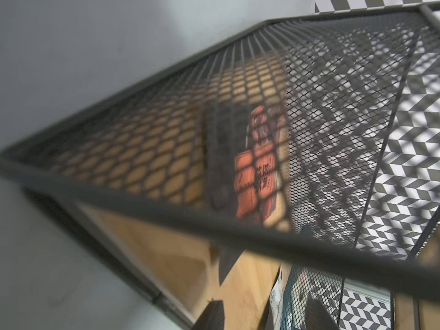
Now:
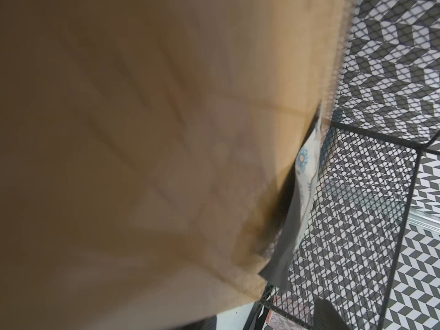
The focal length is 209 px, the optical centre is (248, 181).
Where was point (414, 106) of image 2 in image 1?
[341, 226]
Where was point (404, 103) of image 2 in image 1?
[335, 224]
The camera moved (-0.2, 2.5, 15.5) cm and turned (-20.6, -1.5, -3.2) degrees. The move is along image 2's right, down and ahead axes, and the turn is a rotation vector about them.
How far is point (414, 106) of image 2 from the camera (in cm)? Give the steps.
Same point in image 1: (341, 226)
Lens distortion: small
Corrected for the turn = (341, 226) rotated by (20.6, 1.5, 3.2) degrees = (346, 155)
Shift in x = 346 - 414 = -68 px
Pixels from centre = 346 - 248 = 98 px
Depth = (focal length * move right - pixels from centre * move ahead) / shift = (209 * (-0.2) - 98 * 15.5) / (-68) = (-41.8 - 1519) / (-68) = -1560.8 / (-68) = 23.0 cm
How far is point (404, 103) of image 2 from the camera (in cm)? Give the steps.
Same point in image 1: (335, 224)
Lens distortion: small
Corrected for the turn = (335, 224) rotated by (20.6, 1.5, 3.2) degrees = (340, 153)
Shift in x = 340 - 404 = -64 px
Pixels from centre = 340 - 248 = 92 px
Depth = (focal length * move right - pixels from centre * move ahead) / shift = (209 * (-0.2) - 92 * 15.5) / (-64) = (-41.8 - 1426) / (-64) = -1467.8 / (-64) = 22.9 cm
